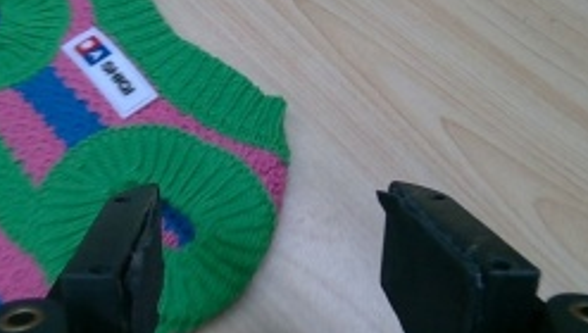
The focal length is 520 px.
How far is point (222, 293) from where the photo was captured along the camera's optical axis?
5.57 inches

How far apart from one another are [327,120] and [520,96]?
70 mm

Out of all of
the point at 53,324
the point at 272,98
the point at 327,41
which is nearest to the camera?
the point at 53,324

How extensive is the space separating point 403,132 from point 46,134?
4.62 inches

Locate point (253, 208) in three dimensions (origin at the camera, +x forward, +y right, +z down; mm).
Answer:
(152, -12, 12)

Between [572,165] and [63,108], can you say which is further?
[572,165]

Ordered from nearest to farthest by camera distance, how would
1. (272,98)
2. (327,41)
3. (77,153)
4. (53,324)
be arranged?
(53,324)
(77,153)
(272,98)
(327,41)

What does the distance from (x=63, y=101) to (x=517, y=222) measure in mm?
150

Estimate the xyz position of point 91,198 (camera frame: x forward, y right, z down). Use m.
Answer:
(0.147, -0.060, 0.010)

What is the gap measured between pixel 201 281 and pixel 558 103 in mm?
140

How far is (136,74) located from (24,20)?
0.05 metres

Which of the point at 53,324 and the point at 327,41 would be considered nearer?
the point at 53,324

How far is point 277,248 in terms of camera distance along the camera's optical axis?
155 millimetres

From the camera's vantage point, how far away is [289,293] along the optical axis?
0.488 ft

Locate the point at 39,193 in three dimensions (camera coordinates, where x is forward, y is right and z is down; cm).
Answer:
(14.7, -7.6, 0.8)

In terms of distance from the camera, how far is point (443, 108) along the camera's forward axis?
188mm

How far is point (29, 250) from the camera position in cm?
13.8

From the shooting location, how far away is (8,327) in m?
0.06

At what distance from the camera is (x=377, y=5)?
20.8cm

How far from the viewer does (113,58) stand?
0.568 feet

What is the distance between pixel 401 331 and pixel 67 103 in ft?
0.41

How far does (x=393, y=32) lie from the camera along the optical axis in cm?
20.2
